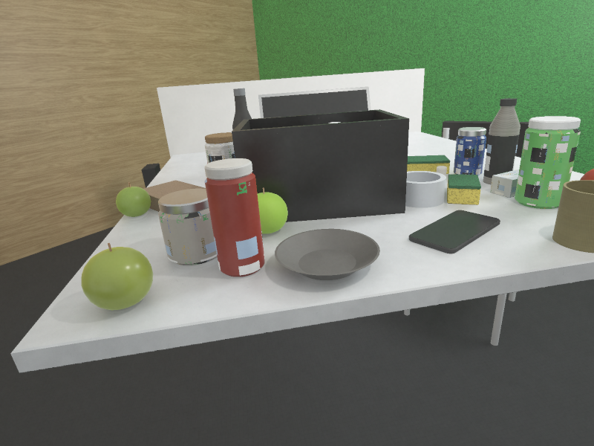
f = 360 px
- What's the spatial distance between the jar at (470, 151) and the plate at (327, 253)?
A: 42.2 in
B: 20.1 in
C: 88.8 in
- B
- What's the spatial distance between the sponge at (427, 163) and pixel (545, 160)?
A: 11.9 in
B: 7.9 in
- A
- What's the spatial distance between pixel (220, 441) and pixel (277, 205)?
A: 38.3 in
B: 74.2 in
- A
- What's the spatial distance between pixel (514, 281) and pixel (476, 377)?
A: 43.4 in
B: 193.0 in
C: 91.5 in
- A
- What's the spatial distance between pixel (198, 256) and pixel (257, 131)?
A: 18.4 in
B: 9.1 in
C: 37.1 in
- B
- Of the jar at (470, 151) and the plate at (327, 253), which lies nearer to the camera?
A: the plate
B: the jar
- A
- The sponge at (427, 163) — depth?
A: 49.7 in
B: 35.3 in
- B
